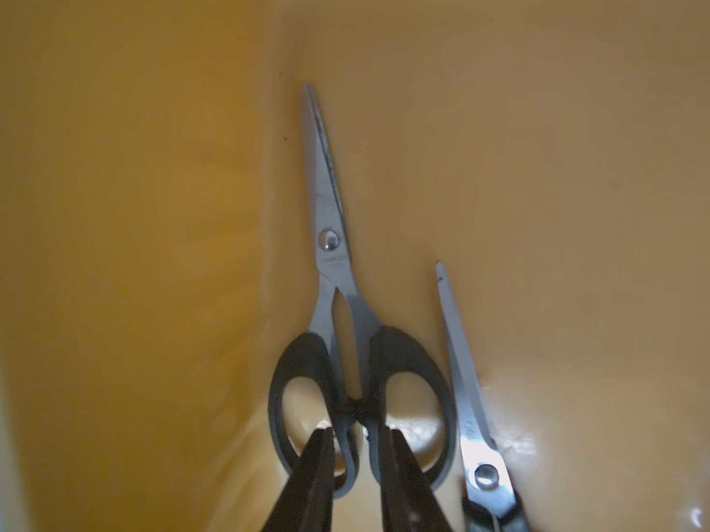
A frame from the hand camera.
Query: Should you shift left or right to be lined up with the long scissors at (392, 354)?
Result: My answer: right.
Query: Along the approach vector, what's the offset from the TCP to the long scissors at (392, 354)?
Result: Around 0.017 m forward.
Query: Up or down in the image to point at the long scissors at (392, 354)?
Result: Needs to go up.
